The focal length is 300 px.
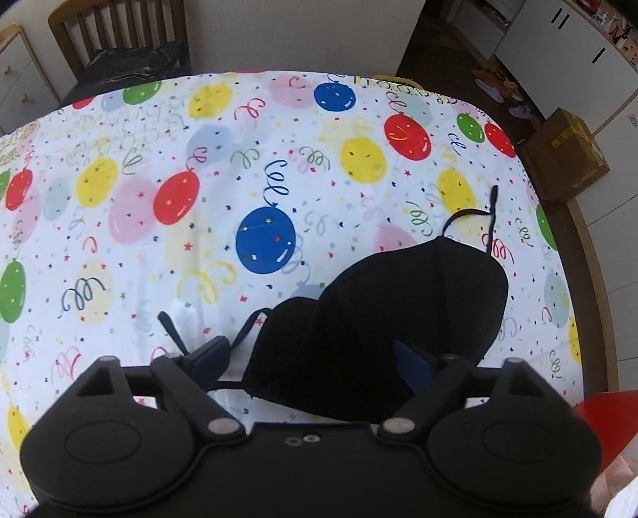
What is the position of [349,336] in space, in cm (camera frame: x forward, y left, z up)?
(15.9, -1.9, -3.5)

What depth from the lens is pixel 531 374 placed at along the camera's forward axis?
2.99 inches

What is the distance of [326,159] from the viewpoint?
0.203 metres

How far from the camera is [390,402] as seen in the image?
15.1 cm

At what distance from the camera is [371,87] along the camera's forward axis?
9.26 inches

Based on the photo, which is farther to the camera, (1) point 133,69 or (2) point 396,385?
(1) point 133,69

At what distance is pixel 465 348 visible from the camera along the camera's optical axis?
0.164 m

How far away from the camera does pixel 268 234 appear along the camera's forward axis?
0.597 feet

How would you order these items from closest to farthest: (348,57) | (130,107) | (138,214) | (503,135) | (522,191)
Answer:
(138,214) < (130,107) < (522,191) < (503,135) < (348,57)

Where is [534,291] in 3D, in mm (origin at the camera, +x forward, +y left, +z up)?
(199, -185, -16)

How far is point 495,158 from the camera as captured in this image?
0.234 metres

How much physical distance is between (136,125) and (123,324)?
0.536 feet

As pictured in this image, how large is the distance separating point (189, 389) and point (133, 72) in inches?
31.46

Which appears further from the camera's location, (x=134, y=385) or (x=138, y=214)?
(x=138, y=214)

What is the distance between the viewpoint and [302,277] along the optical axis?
6.97 inches

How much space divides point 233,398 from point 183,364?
61 mm

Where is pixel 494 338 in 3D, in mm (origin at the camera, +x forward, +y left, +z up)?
(173, -123, -46)

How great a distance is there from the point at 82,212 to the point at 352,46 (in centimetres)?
98.3

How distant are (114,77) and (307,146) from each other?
0.709 m

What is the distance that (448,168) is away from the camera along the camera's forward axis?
0.219 m

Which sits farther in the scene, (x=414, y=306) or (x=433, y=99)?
(x=433, y=99)

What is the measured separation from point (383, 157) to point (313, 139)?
5.5 centimetres

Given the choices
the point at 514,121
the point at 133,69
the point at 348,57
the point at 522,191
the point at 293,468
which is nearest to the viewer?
the point at 293,468
